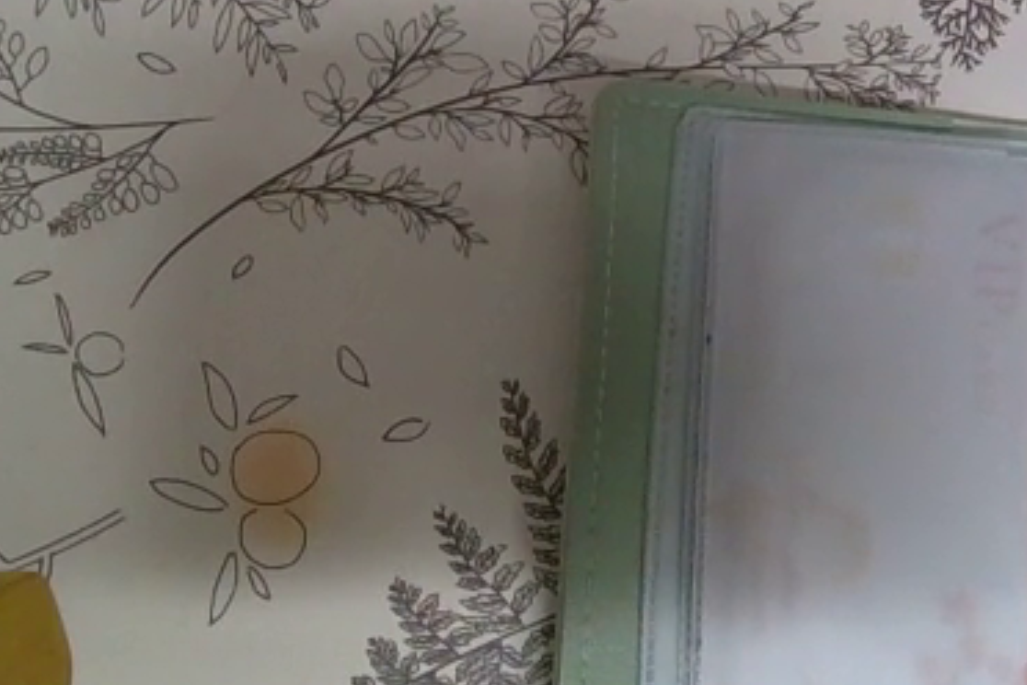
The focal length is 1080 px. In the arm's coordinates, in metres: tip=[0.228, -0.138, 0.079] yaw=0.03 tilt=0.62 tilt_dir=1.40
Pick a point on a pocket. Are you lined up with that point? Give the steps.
Pocket: at (871, 440)
Spot straight below the gripper: (530, 522)
Error right in the picture ≈ 0.049 m
Error up in the picture ≈ 0.012 m
Picture right, in the arm's axes = (cos(yaw), sin(yaw)) = (cos(0.03), sin(0.03)) = (1.000, 0.030)
Picture up, in the arm's axes = (-sin(yaw), cos(yaw)) = (-0.030, 1.000)
Move = error right * picture right + error up * picture up = 0.049 * (1.000, 0.030) + 0.012 * (-0.030, 1.000) = (0.049, 0.013) m
Target = tip + move = (0.228, -0.138) + (0.049, 0.013) = (0.277, -0.125) m
Distance to move = sqrt(0.049^2 + 0.013^2) = 0.051 m
Lined up (within 0.02 m)? 0.051 >= 0.02, so no
